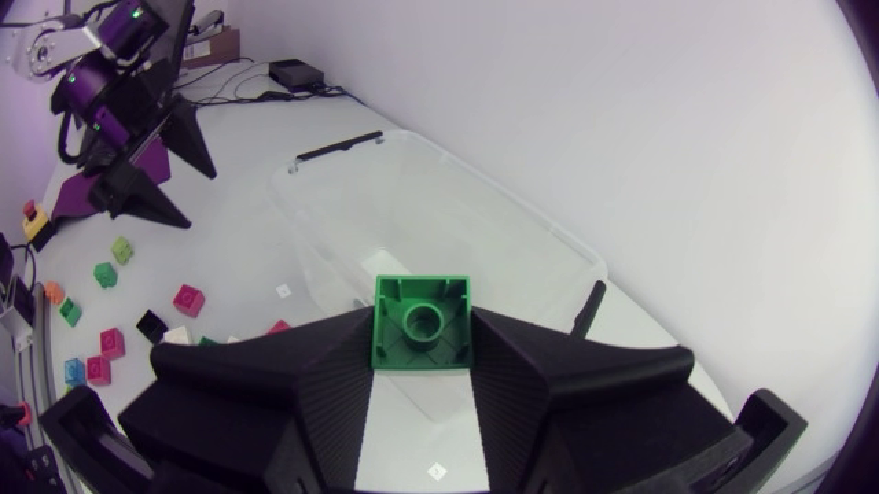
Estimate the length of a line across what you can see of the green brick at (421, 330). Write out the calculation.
Real size ≈ 3.0 cm
Opposite edges: (421, 277), (421, 368)
Size in the image = 368 - 277 = 91 px
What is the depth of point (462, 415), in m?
0.300
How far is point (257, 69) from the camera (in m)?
1.007
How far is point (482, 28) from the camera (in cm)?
51.7
